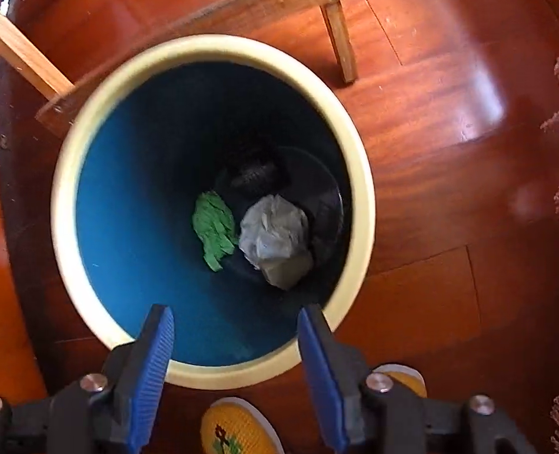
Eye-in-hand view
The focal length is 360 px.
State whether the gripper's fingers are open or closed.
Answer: The gripper's fingers are open, with a wide gap between them.
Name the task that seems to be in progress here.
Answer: Putting rubbish in a bin, or taking it out
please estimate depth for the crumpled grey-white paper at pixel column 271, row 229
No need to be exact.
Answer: About 0.40 metres.
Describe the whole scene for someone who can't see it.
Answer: The camera looks down into a round bin with a blue inside and a cream rim, standing on a glossy reddish-brown wooden floor. A crumpled green piece, a crumpled grey-white piece and something dark lie at the bottom. Two blue-tipped gripper fingers reach in from the lower edge, with yellow-orange footwear below and wooden legs near the top.
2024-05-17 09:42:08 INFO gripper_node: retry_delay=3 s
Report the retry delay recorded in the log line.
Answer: 3 s
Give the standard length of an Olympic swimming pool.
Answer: 50 metres
